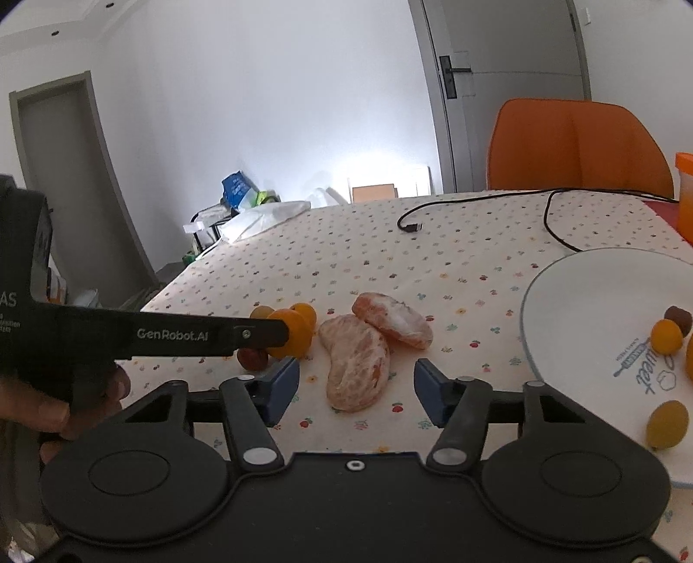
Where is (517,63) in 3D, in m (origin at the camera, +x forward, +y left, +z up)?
(1.159, -0.794, 1.093)

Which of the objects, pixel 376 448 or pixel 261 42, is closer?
pixel 376 448

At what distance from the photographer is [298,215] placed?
56.8cm

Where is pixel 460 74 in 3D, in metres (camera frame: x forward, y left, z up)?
(1.281, -0.511, 1.042)

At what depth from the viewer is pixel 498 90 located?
126.7 centimetres

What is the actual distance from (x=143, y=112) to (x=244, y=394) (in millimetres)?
2685

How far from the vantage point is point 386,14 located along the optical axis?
1.20 m

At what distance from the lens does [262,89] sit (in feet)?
5.15

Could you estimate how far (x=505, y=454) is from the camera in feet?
0.17

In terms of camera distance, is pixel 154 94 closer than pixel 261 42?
No

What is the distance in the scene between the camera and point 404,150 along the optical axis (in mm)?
1595

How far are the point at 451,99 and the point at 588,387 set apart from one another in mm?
1608

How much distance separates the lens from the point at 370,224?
450 mm

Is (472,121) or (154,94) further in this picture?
(154,94)

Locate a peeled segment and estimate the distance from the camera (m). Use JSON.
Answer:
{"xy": [356, 368], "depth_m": 0.194}

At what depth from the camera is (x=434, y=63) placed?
4.213ft

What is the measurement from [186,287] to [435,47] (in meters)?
1.57

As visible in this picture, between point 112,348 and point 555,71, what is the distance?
1.84m
